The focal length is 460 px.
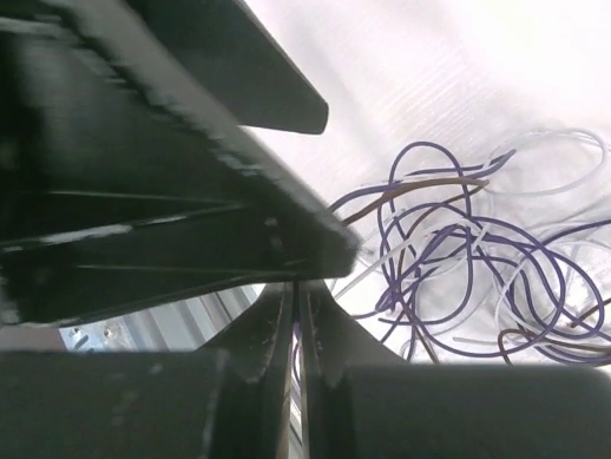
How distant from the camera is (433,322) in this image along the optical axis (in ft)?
0.81

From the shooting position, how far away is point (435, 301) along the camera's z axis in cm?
24.6

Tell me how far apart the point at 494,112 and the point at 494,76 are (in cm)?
1.9

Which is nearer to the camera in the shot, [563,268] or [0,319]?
[0,319]

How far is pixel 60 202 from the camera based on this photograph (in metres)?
0.10

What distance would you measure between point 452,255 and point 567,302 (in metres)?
0.06

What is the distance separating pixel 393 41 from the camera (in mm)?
261

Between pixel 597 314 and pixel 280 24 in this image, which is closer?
pixel 597 314

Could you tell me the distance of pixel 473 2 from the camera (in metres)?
0.24

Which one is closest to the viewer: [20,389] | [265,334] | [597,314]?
[20,389]

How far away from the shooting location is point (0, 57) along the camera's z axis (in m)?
0.07

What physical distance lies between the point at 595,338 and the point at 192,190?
205mm

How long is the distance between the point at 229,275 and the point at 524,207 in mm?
173

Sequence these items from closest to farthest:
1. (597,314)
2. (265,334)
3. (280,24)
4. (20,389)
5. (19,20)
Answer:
(20,389), (19,20), (265,334), (597,314), (280,24)

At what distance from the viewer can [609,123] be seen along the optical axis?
0.22 meters

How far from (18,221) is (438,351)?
20.9 cm

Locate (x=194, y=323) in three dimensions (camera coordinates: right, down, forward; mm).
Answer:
(-74, 62, 308)

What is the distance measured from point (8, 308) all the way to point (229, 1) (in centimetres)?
11.4

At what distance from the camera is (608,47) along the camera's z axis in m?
0.22

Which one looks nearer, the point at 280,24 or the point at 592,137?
the point at 592,137

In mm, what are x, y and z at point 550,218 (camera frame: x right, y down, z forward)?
(119, -6, 226)

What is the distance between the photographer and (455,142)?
0.24 m

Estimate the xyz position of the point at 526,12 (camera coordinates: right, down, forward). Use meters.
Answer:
(0.112, -0.110, 0.233)
